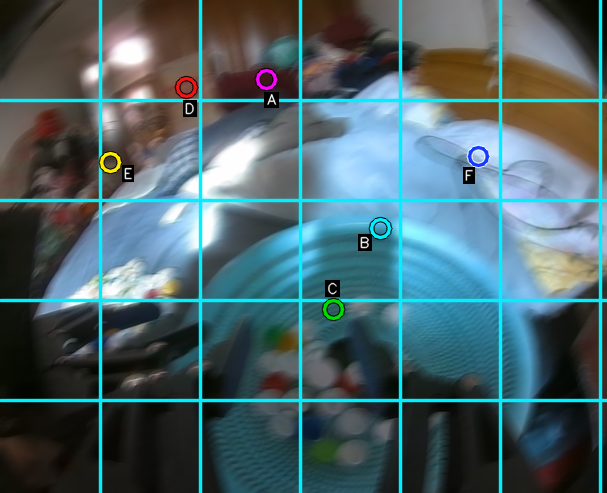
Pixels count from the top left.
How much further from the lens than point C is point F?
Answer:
10.3 cm
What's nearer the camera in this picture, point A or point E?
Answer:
point A
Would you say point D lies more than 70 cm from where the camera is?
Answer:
yes
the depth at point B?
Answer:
29.3 cm
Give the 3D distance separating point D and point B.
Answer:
178.0 cm
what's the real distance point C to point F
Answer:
55.9 cm
